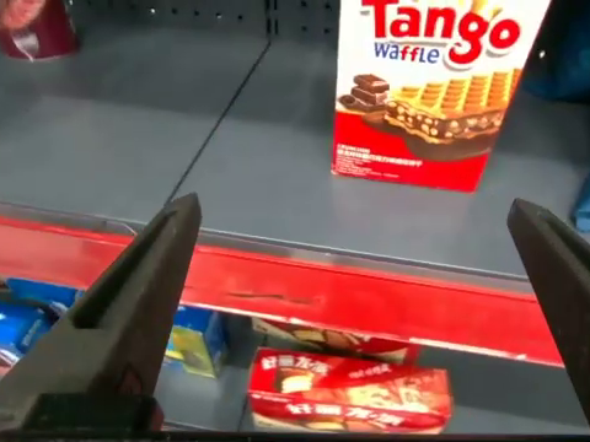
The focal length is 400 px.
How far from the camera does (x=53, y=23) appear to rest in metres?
0.39

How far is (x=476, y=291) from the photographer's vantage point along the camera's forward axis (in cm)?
21.1

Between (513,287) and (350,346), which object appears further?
(350,346)

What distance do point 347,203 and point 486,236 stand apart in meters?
0.09

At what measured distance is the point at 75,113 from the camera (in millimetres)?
339

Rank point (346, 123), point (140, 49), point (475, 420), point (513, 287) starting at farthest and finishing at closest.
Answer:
point (475, 420) > point (140, 49) > point (346, 123) > point (513, 287)

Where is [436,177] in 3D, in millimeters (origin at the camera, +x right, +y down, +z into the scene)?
(99, -30, 271)

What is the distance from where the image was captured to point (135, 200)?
26.5 centimetres

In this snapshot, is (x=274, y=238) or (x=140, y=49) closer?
(x=274, y=238)

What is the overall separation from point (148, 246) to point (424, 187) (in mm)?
219

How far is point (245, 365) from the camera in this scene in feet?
2.02

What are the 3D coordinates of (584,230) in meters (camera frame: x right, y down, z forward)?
(0.182, 0.006, 0.235)

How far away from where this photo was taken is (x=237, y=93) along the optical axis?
0.37 meters

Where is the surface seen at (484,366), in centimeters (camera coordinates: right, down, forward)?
(30.0, 23.1, 60.6)

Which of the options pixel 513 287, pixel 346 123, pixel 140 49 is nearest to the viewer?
pixel 513 287

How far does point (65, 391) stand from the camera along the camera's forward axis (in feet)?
0.22

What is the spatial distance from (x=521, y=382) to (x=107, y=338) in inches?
26.87

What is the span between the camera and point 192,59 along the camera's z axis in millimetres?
413

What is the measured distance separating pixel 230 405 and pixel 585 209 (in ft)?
1.69

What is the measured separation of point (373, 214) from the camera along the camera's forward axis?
10.14 inches

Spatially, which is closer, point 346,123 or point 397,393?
point 346,123

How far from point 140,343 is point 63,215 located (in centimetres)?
20.1

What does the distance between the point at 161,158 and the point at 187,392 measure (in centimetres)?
42.0
